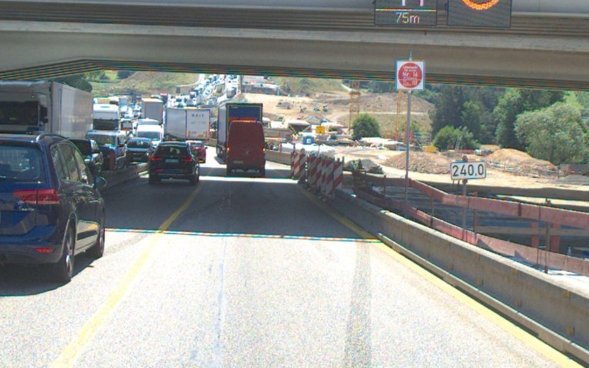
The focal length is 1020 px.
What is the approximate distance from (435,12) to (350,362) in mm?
15009

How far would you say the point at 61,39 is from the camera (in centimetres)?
5631

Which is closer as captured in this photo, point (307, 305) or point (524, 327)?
point (524, 327)

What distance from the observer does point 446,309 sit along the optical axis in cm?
1050

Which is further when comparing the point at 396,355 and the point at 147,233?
the point at 147,233

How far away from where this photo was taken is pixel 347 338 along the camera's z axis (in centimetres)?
869

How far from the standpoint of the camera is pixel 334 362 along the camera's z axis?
7755 millimetres

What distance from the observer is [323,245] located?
17.1 meters

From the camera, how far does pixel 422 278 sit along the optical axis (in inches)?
511

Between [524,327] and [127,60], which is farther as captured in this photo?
[127,60]

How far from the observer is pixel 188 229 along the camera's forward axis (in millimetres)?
19779

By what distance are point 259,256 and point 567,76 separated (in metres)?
39.7

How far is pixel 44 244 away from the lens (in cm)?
1041

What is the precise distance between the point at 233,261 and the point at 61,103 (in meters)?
35.2

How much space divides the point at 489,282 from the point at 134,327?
4209 millimetres

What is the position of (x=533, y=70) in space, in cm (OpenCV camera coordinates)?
(1213, -551, 5194)

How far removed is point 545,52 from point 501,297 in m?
43.0

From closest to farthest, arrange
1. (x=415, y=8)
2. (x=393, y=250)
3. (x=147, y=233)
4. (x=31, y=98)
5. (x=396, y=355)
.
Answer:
1. (x=396, y=355)
2. (x=393, y=250)
3. (x=147, y=233)
4. (x=415, y=8)
5. (x=31, y=98)

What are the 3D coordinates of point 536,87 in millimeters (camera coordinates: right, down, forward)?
(14426, -5454, 61018)

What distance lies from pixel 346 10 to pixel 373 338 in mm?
15429

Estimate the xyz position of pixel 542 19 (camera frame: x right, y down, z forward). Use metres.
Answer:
(5.90, -3.73, 24.35)

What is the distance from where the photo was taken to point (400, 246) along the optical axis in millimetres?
16525

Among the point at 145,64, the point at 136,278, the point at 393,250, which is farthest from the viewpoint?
the point at 145,64
